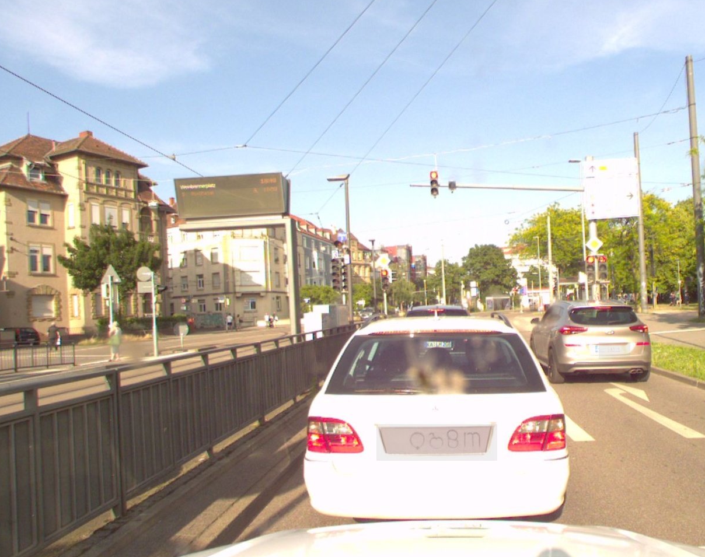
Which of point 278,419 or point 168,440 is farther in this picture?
point 278,419

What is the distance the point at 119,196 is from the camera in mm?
54785

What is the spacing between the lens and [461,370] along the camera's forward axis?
3.45m

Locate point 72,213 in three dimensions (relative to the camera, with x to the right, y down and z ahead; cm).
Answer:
(-2270, -521, 5178)

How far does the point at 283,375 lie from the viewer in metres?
7.67

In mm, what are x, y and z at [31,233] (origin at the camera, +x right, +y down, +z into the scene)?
(-25186, -3399, 50368)

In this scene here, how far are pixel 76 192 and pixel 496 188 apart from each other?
4278 cm

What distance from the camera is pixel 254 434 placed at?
6.15m

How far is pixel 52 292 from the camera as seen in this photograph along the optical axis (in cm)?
5119

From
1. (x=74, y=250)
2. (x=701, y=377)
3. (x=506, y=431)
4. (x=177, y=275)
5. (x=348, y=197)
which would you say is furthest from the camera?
(x=177, y=275)

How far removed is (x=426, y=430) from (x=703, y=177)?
25360mm

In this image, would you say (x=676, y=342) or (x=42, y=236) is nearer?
(x=676, y=342)

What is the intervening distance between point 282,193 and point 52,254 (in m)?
48.7

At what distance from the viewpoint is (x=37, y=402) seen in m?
3.24

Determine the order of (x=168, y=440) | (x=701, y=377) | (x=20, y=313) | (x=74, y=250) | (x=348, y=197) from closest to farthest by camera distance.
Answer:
(x=168, y=440), (x=701, y=377), (x=348, y=197), (x=74, y=250), (x=20, y=313)

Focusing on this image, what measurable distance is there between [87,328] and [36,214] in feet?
32.3

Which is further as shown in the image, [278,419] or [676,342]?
[676,342]

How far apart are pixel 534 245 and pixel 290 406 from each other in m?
63.2

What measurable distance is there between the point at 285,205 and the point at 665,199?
4936 centimetres

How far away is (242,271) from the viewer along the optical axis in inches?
3059

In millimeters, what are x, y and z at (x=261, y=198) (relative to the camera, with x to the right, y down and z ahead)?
(-1294, -1177, 8971)

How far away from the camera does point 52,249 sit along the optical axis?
51.6 metres

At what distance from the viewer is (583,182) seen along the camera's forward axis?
18.0 metres
